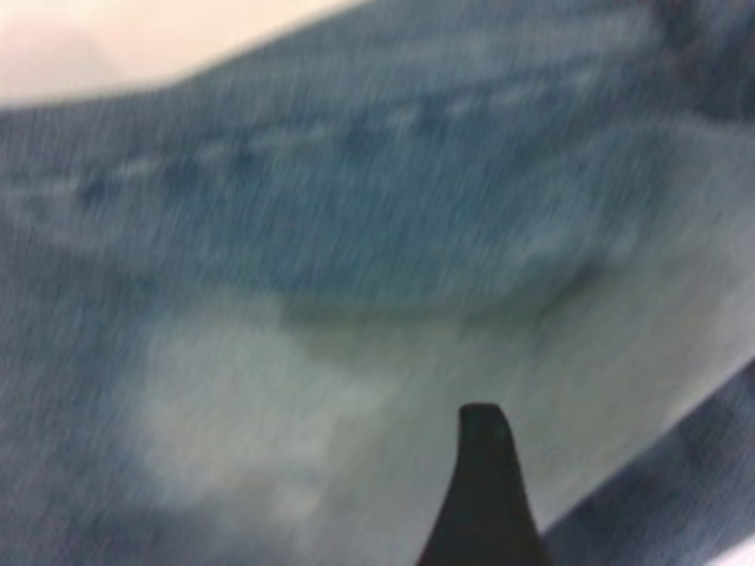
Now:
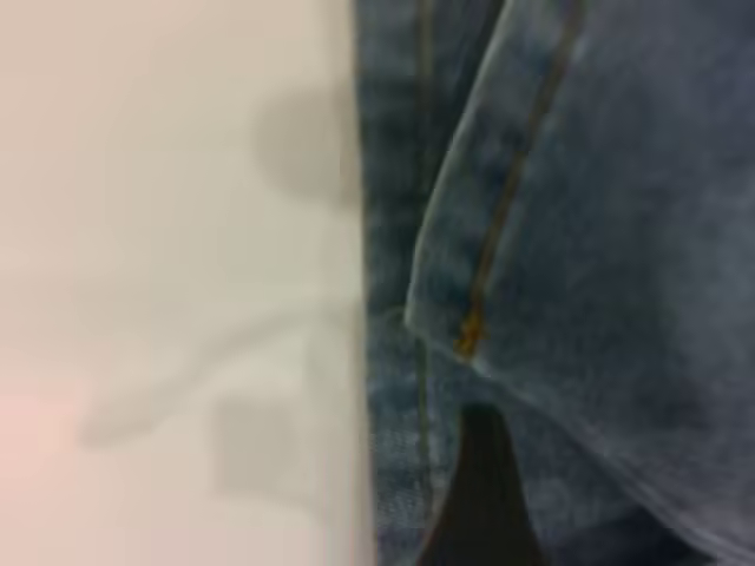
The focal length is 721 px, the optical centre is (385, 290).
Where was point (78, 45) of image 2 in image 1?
out of view
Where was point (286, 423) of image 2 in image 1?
out of view
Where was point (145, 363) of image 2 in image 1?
out of view
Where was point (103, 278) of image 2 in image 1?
out of view
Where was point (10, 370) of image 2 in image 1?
out of view
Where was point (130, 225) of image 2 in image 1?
out of view
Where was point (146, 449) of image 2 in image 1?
out of view
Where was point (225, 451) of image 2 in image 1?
out of view
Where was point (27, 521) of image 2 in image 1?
out of view
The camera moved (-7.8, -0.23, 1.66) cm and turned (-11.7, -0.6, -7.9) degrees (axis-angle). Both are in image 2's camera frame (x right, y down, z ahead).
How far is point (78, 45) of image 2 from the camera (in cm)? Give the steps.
Same point in image 1: out of view, so can't triangulate
Estimated depth ≈ 16.0 cm
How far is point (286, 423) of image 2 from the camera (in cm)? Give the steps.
Same point in image 1: out of view, so can't triangulate
Estimated depth ≈ 16.0 cm
